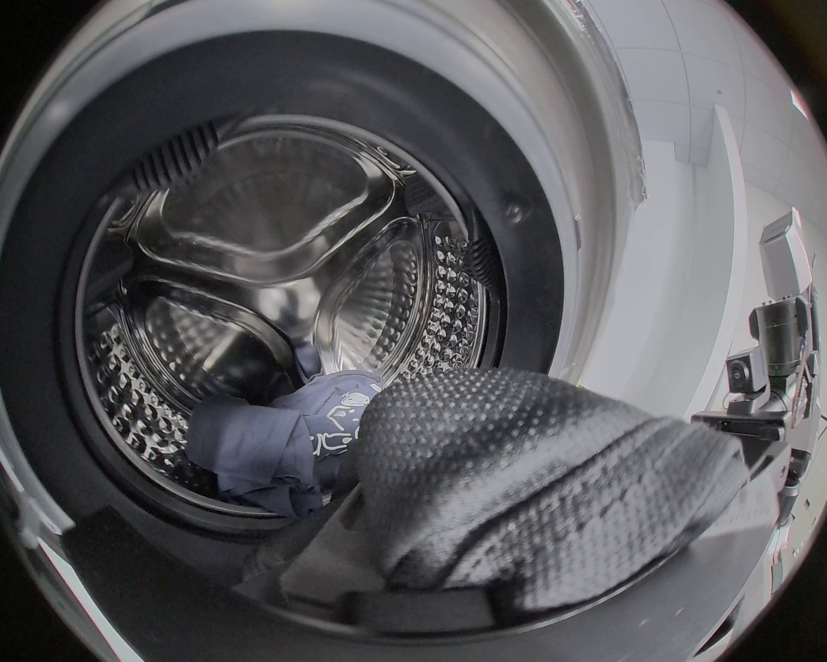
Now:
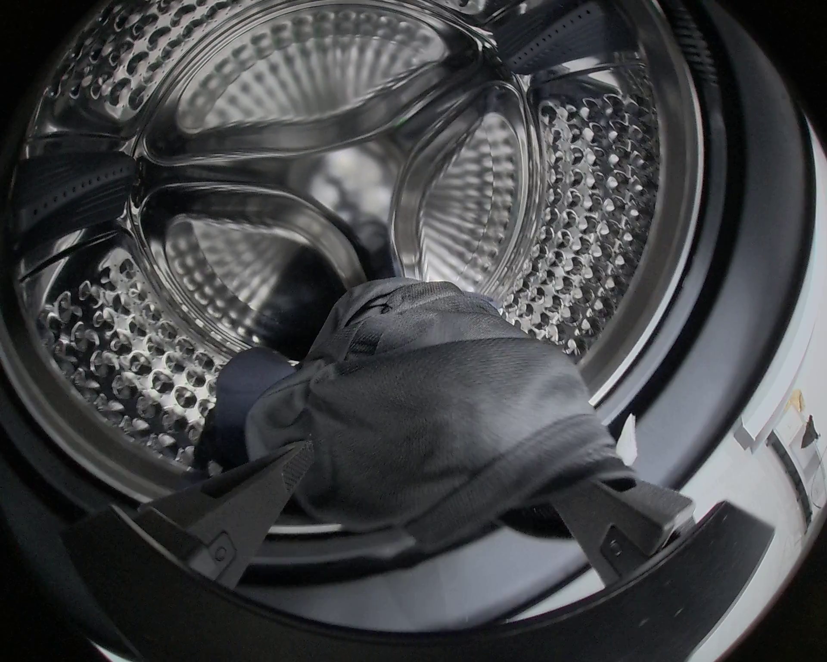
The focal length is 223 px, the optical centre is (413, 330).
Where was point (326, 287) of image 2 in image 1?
[266, 366]
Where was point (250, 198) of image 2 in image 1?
[213, 301]
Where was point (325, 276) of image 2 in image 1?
[266, 359]
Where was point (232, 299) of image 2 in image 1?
[194, 366]
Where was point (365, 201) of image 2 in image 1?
[298, 313]
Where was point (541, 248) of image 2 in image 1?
[421, 339]
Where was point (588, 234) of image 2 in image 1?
[448, 335]
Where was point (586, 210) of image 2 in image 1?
[448, 318]
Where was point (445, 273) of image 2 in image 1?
[350, 356]
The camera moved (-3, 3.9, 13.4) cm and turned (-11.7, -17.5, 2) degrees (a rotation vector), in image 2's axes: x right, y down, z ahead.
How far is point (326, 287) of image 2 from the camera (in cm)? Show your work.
In image 1: (266, 366)
Lens distortion: too large to triangulate
Depth ≈ 23.8 cm
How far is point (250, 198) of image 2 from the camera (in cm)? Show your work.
In image 1: (213, 301)
Lens distortion: too large to triangulate
Depth ≈ 16.6 cm
